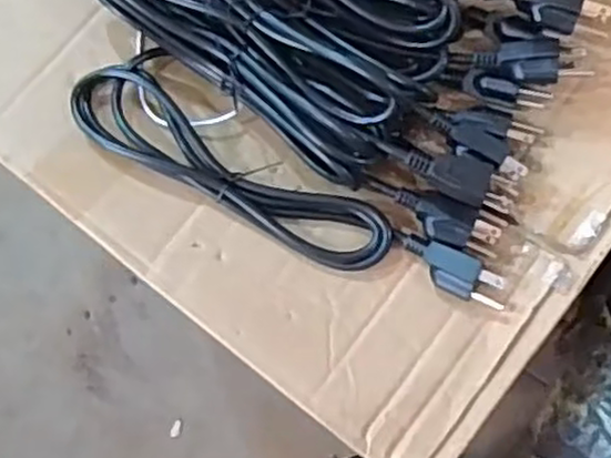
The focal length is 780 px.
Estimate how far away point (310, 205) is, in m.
0.481
